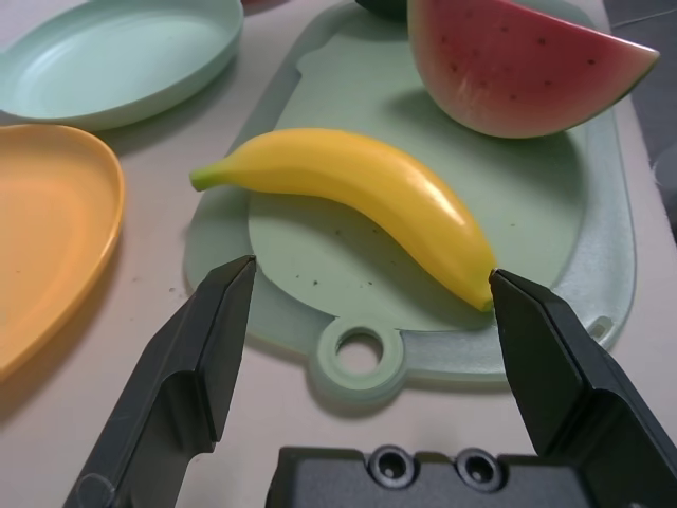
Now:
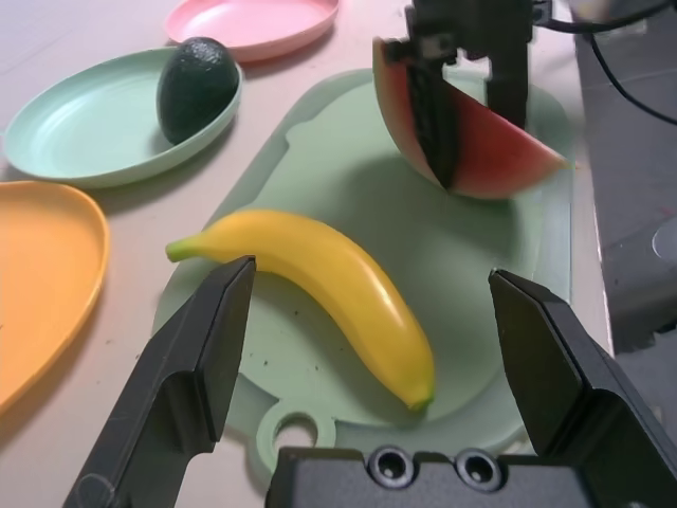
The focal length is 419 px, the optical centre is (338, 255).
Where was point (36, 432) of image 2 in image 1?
[73, 373]
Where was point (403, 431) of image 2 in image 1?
[473, 333]
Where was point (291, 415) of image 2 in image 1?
[351, 331]
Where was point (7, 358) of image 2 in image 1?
[29, 303]
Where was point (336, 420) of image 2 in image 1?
[401, 331]
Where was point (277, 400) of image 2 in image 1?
[333, 318]
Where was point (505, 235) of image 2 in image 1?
[548, 141]
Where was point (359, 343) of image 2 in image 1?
[417, 249]
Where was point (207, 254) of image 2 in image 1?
[236, 178]
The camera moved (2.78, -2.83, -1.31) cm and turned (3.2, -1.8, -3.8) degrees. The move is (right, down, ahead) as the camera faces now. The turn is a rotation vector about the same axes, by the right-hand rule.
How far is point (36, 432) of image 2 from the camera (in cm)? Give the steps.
In image 1: (73, 373)
Lens distortion: small
With the camera's turn undone = (73, 373) rotated by (-3.2, 1.8, 3.8) degrees = (79, 379)
Disparity in y = 379 - 432 = -53 px
Pixels from centre = 379 - 255 = 124 px
Depth = (focal length * move down - pixels from centre * move ahead) / disparity = (419 * (-2.83) - 124 * (-1.31)) / (-53) = (-1185.77 - (-162.44)) / (-53) = -1023.33 / (-53) = 19.3 cm
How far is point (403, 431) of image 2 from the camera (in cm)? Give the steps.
In image 1: (473, 333)
Lens distortion: small
With the camera's turn undone = (473, 333) rotated by (-3.2, 1.8, 3.8) degrees = (483, 368)
Disparity in x = 483 - 403 = 80 px
Pixels from centre = 483 - 338 = 145 px
Depth = (focal length * move right - pixels from centre * move ahead) / disparity = (419 * 2.78 - 145 * (-1.31)) / 80 = (1164.82 - (-189.95)) / 80 = 1354.77 / 80 = 16.9 cm
